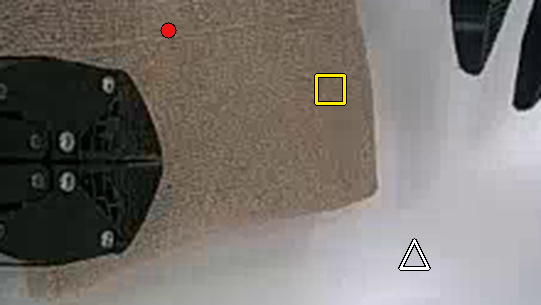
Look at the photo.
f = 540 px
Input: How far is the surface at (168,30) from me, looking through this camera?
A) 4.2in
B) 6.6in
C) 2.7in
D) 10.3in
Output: D
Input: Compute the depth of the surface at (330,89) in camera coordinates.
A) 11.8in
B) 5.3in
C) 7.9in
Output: A
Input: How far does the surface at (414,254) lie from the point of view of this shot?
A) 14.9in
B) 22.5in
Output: A
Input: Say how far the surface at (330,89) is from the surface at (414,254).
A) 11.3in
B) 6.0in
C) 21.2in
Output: B
